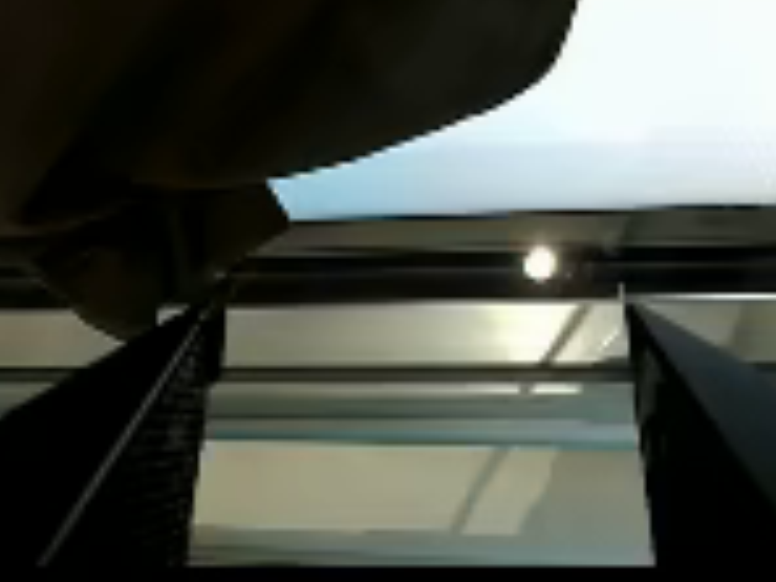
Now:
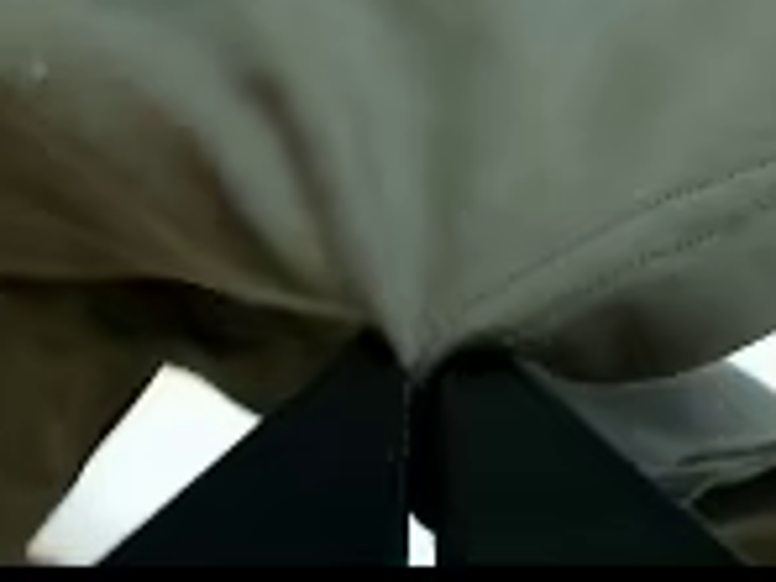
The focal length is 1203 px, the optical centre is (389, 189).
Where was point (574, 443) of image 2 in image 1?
on the gripper
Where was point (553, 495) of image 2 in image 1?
on the gripper
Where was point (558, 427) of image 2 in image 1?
on the gripper
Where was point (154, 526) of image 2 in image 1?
on the gripper
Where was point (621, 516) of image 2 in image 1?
on the gripper
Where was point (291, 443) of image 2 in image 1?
on the gripper
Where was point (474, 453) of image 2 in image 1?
on the gripper
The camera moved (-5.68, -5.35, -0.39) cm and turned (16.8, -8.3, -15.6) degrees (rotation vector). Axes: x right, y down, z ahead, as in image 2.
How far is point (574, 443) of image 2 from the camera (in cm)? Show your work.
In image 1: it moves with the camera, so can't triangulate
Estimated depth ≈ 12.0 cm
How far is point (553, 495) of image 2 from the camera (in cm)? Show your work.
In image 1: it moves with the camera, so can't triangulate
Estimated depth ≈ 10.9 cm
